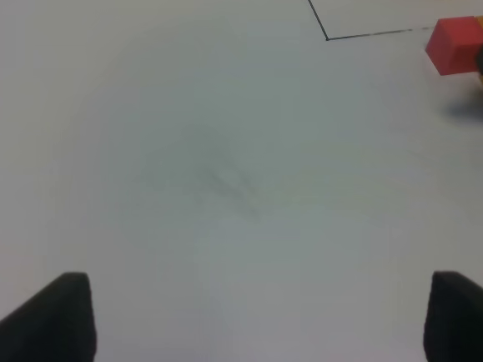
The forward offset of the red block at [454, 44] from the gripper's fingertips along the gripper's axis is 29.2 centimetres.
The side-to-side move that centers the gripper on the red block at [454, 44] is 15.3 centimetres to the right.
